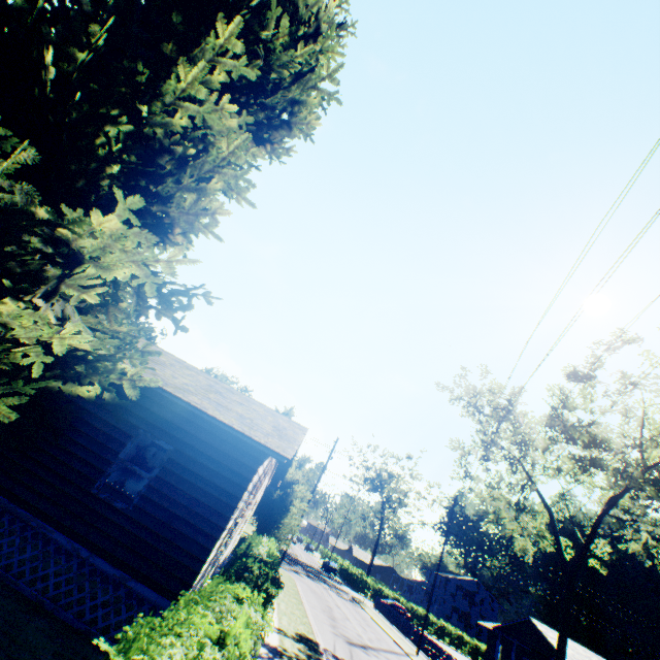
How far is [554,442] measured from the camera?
22.8m

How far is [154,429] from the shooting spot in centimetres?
838

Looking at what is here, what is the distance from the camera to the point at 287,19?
28.2 ft

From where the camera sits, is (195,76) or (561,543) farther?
(561,543)

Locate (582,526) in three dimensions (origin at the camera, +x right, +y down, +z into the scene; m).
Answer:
(48.37, 37.69, 63.31)

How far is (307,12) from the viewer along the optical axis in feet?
35.4

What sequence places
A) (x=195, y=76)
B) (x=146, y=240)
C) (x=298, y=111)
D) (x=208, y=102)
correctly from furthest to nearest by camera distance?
(x=298, y=111)
(x=208, y=102)
(x=195, y=76)
(x=146, y=240)

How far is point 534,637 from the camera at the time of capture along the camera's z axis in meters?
31.1

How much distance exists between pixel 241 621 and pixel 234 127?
1078cm

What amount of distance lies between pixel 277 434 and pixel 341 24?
15.8 m

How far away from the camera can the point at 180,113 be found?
276 inches

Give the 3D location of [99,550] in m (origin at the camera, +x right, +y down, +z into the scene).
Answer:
(-4.95, 4.73, 7.09)

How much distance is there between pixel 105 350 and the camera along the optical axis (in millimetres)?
6477

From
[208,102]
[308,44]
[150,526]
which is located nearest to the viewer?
[150,526]

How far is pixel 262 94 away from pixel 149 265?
245 inches

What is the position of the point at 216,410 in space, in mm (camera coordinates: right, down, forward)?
(-2798, 1987, 8102)

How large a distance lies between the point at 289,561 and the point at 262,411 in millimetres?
35901

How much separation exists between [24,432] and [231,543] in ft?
29.7

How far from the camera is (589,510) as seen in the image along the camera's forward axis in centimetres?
6625

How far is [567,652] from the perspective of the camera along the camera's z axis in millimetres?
28578

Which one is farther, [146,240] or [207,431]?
[207,431]

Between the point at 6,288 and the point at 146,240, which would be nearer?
the point at 146,240

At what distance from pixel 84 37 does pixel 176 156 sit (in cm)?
235
